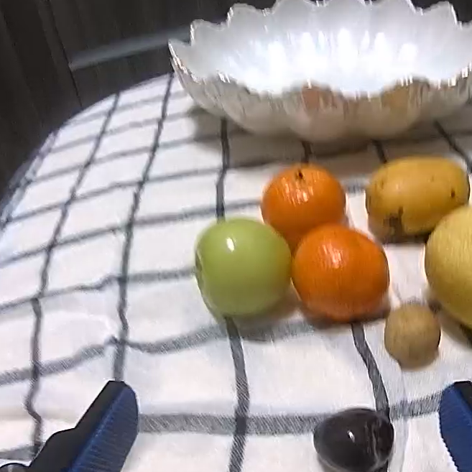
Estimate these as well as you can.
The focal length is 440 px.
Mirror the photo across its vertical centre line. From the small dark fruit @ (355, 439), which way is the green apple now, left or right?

right

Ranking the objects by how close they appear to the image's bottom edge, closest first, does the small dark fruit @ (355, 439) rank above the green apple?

yes

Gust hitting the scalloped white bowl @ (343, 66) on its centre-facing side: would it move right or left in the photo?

right

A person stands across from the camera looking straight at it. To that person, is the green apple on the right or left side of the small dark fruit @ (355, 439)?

right

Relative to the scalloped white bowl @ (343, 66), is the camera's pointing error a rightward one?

no

